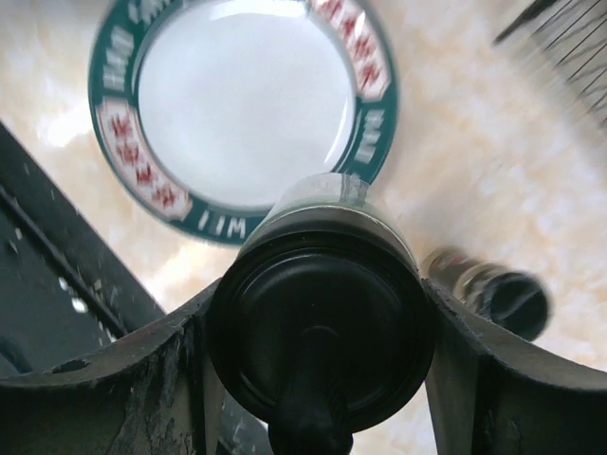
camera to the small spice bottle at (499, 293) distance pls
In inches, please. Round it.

~8 in

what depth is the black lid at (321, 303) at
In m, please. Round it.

~0.10 m

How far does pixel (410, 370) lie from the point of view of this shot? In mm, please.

~107 mm

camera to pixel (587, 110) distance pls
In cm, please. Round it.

~30 cm

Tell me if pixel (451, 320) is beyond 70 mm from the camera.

Yes

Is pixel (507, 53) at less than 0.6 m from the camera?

Yes

